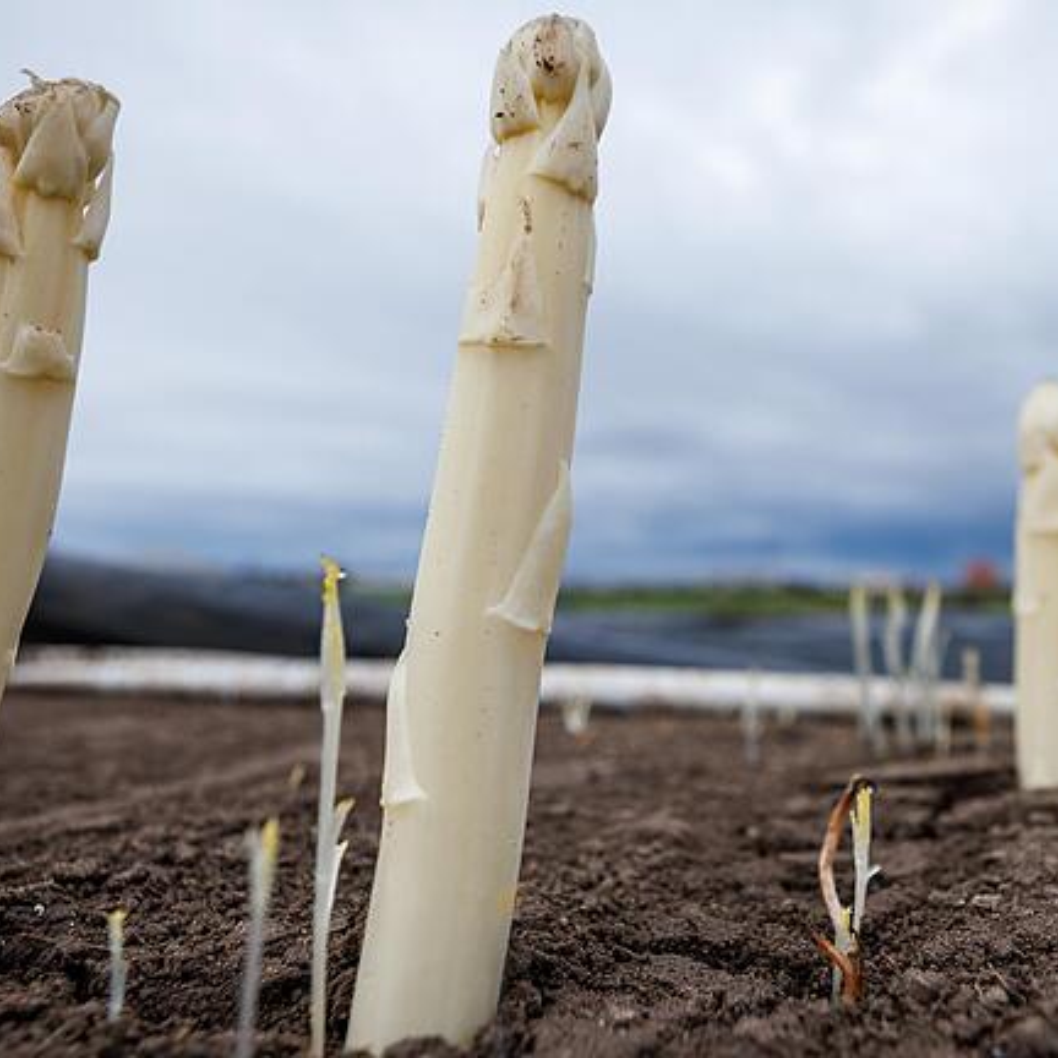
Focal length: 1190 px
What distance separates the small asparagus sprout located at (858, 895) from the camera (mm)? 218 millimetres
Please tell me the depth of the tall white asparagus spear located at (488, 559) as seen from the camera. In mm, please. 202 millimetres
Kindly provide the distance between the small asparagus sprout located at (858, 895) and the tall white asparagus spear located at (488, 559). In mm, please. 93 millimetres
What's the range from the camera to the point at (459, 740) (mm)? 200 millimetres
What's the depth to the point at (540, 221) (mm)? 207 millimetres
